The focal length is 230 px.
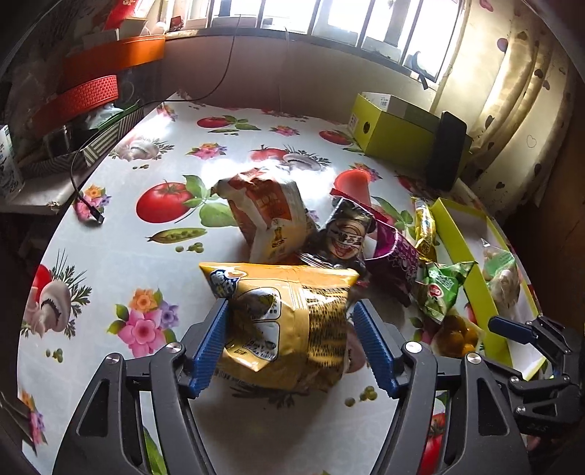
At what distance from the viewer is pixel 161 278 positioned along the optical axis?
0.16 m

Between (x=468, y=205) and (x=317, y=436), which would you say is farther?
(x=468, y=205)

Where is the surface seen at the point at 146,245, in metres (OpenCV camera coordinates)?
(-0.130, 0.000, 0.173)

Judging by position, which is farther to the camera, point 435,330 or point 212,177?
point 212,177

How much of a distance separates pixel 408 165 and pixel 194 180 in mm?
406

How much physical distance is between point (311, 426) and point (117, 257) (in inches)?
8.07

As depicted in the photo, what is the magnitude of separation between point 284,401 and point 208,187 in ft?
0.73

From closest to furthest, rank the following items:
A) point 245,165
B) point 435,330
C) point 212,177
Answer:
point 435,330
point 212,177
point 245,165

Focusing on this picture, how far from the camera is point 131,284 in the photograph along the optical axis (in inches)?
5.74

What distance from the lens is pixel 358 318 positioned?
10.8 cm

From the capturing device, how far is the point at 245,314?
11.0cm

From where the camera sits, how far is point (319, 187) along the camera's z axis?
275mm

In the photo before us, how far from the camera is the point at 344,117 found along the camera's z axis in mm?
569

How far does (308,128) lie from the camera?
1.386ft

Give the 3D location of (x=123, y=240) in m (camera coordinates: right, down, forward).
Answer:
(-0.158, -0.005, 0.169)

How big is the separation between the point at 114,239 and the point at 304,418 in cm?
22.0

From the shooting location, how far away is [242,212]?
175 millimetres

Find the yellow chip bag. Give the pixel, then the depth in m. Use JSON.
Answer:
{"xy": [285, 322], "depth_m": 0.102}
